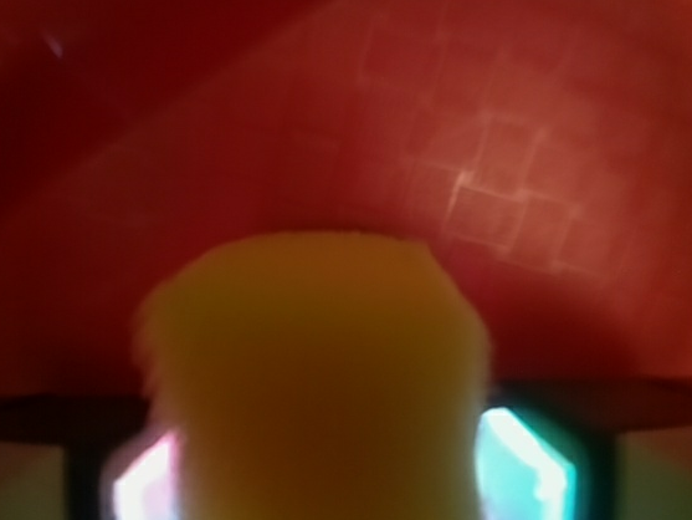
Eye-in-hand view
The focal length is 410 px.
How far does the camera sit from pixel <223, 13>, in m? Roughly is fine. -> Approximately 0.07 meters.
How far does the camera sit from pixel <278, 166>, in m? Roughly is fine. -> Approximately 0.07 meters.
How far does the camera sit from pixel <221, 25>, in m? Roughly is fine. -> Approximately 0.07 meters.
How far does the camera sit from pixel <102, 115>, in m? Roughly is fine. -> Approximately 0.07 meters.
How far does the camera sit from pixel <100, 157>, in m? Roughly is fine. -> Approximately 0.07 meters.
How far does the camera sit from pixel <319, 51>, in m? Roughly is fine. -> Approximately 0.07 meters.
